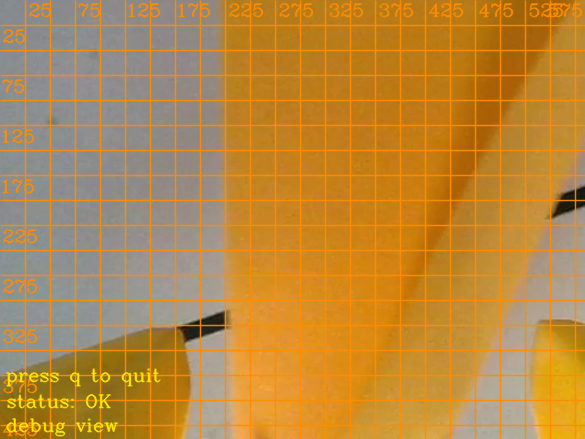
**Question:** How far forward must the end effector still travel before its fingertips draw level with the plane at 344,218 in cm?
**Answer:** It's 3.9 cm.

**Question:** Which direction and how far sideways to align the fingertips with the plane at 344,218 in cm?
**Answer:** 0.2 cm to the left.

